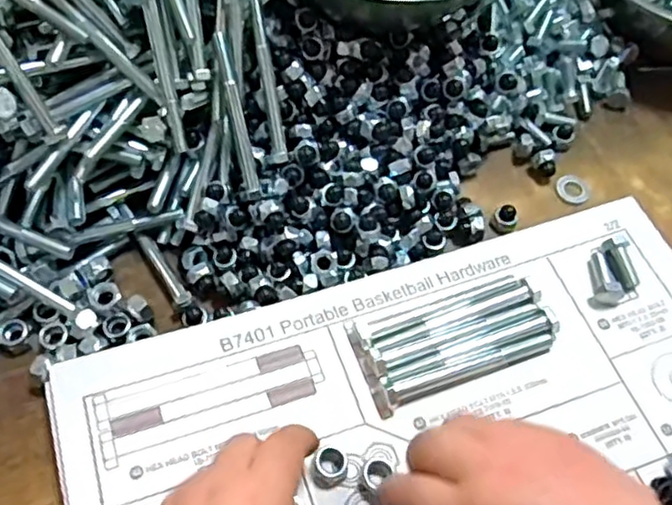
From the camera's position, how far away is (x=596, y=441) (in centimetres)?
36.8

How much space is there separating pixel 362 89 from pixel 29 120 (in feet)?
0.686

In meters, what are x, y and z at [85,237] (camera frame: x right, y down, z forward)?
(-0.165, -0.010, 0.428)

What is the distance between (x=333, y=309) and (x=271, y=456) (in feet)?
0.416

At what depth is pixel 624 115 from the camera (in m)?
0.511

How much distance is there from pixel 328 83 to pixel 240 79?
60mm

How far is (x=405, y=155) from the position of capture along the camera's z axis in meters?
0.444

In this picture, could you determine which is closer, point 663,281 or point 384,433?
point 384,433

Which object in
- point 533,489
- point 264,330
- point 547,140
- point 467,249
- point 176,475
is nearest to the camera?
point 533,489

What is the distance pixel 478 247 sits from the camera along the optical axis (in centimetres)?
43.2

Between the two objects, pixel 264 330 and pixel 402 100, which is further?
pixel 402 100

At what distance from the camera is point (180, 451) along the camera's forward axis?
35.1 cm

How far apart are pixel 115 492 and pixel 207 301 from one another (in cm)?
12.5

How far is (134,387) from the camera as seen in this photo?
36.5 centimetres

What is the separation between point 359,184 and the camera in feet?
1.409

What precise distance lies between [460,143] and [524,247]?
0.088m

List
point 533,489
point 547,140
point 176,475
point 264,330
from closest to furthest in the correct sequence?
point 533,489, point 176,475, point 264,330, point 547,140

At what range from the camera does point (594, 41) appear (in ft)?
1.709

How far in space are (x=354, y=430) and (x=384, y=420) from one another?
17 millimetres

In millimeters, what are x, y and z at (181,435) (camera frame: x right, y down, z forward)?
(-84, 99, 356)

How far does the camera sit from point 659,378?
387 mm

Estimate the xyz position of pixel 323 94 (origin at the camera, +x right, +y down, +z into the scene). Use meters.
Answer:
(-0.008, -0.104, 0.435)

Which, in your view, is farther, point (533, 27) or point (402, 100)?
point (533, 27)
